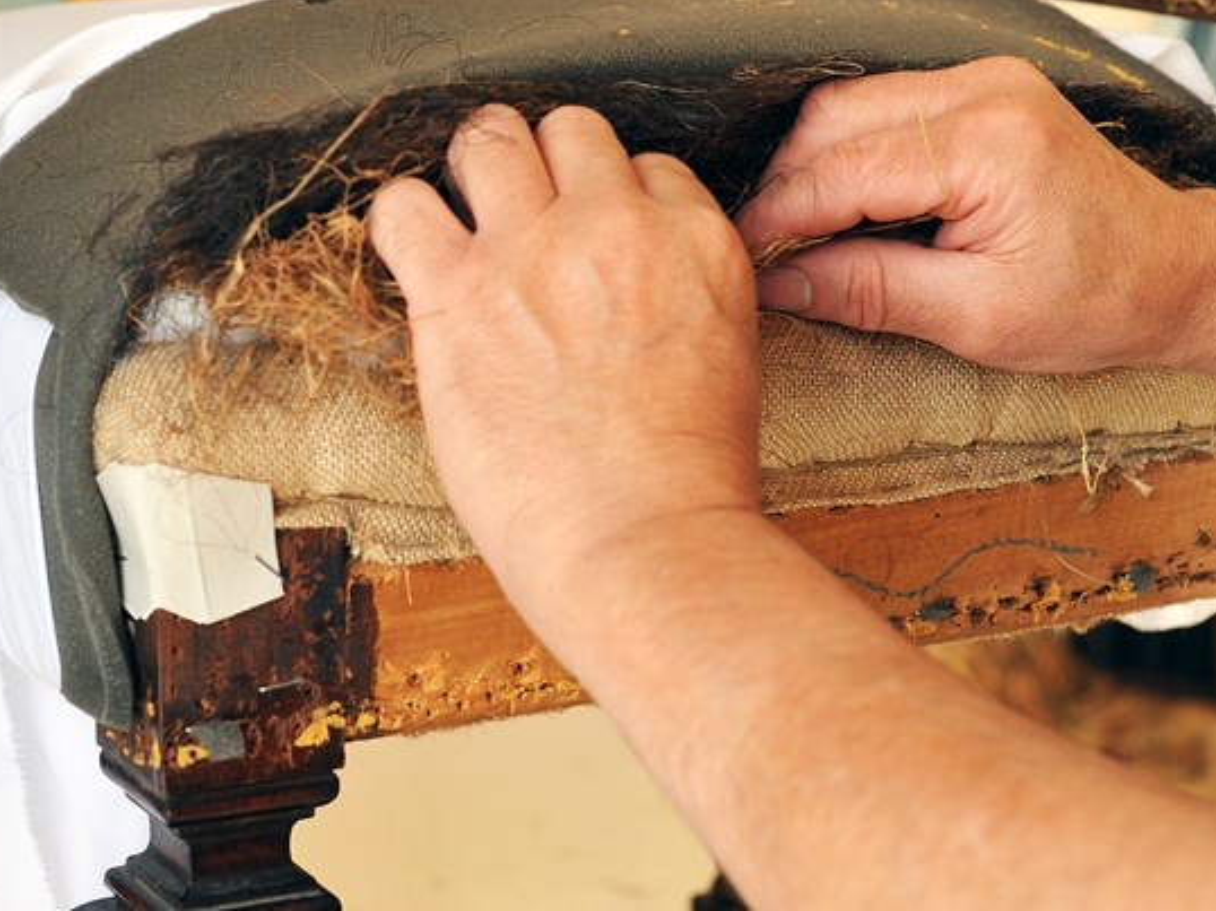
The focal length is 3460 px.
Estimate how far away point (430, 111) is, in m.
0.987
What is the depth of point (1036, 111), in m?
1.009
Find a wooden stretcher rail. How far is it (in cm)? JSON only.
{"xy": [898, 573], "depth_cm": 109.5}
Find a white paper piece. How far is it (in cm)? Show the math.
Location: (190, 541)
Opposite edges: (98, 482), (281, 595)
Size in pixels = √((281 - 98)² + (595 - 482)²) = 215 px
Actual size ≈ 5.9 cm
Distance from the camera = focal length · actual size / size in pixels = 3460 · 5.9 / 215 = 94.9 cm
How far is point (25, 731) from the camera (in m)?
1.067
